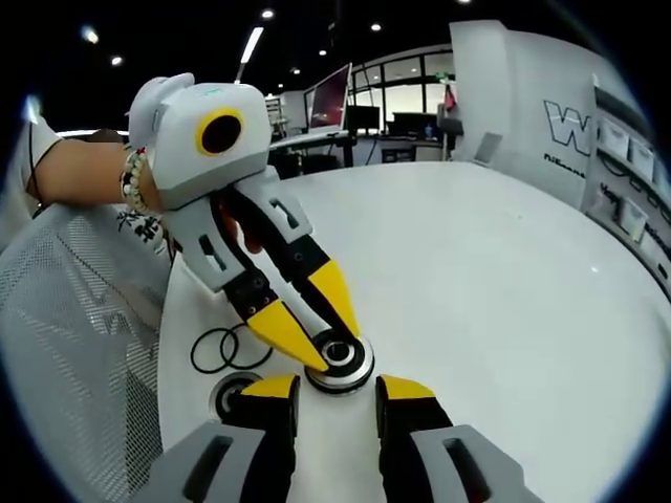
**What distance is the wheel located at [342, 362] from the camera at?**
The camera is 118 mm from the wheel located at [342, 362].

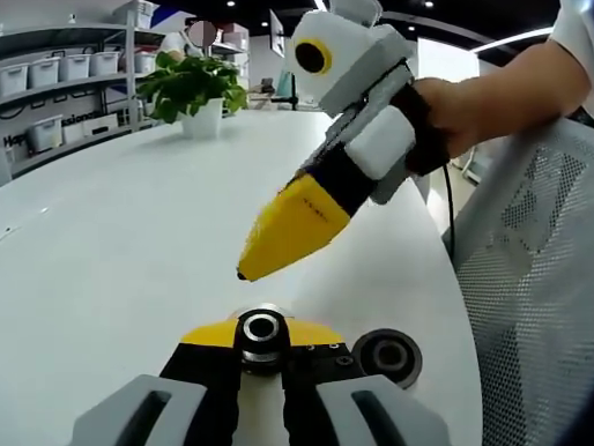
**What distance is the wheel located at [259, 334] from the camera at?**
The camera is 118 mm from the wheel located at [259, 334].

